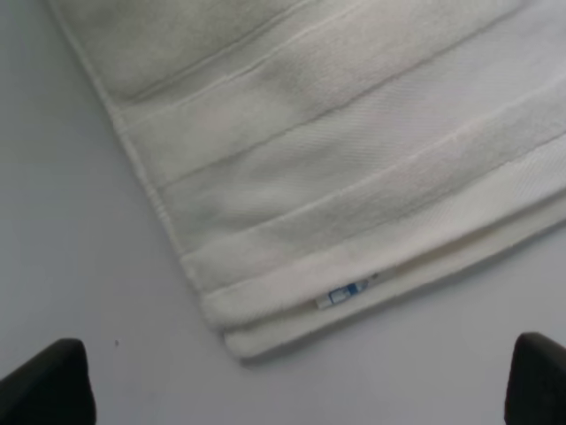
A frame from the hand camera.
Lateral shift needed to align the end effector with the small blue tag seen at 345,291? Measure in centimetres. Round it.

Right by 2 cm

Which way is the towel seen at 355,159 from the gripper, left or right?

Right

would 20 cm of forward travel leave the gripper short of the towel seen at 355,159
Return a boolean.

False

